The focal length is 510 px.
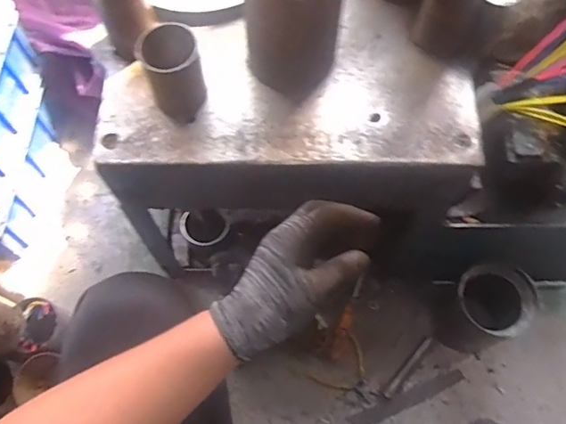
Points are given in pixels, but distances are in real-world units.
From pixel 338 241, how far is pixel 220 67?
1.153ft

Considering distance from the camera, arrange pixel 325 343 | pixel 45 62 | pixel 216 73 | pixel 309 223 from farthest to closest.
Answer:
pixel 45 62 > pixel 325 343 > pixel 216 73 > pixel 309 223

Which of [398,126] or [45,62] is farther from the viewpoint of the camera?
[45,62]

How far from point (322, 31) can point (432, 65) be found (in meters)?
0.162

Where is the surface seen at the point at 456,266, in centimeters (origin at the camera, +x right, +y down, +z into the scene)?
(31.9, 10.1, 96.3)

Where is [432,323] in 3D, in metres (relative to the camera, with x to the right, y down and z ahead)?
(0.280, 0.210, 0.977)

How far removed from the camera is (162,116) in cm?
62.8

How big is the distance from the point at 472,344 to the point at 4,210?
88.8 centimetres

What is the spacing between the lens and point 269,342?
1.413ft

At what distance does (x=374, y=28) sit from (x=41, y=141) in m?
0.747

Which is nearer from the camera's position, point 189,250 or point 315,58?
point 315,58

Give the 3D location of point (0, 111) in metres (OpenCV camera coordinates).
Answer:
(-0.501, -0.178, 0.877)

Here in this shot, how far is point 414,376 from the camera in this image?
92.3cm

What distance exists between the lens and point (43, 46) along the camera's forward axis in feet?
3.259

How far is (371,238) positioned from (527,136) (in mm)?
350

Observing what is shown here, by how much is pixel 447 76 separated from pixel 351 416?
588mm

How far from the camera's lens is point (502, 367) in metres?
0.934

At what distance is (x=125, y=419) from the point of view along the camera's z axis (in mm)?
415

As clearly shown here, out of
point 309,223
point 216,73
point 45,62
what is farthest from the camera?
point 45,62

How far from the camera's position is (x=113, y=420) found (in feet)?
1.346

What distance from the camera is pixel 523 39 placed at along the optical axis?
2.508ft

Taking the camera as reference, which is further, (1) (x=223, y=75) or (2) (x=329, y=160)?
(1) (x=223, y=75)

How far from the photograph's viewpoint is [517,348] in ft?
3.075
